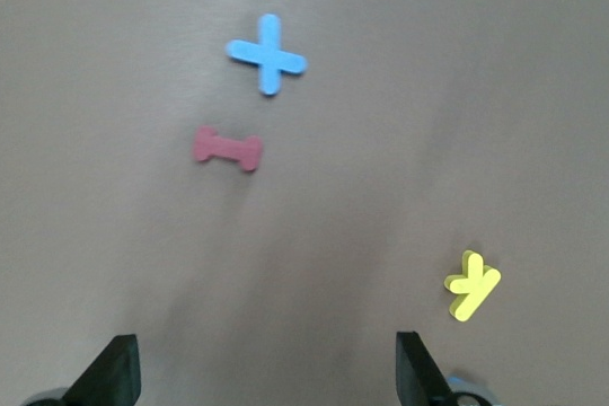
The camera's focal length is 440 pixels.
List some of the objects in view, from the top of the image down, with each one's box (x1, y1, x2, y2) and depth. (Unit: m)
1. blue cross-shaped piece: [227, 14, 307, 96]; 0.209 m
2. pink bone-shaped piece: [193, 125, 263, 171]; 0.209 m
3. yellow letter-shaped piece: [444, 250, 501, 321]; 0.229 m

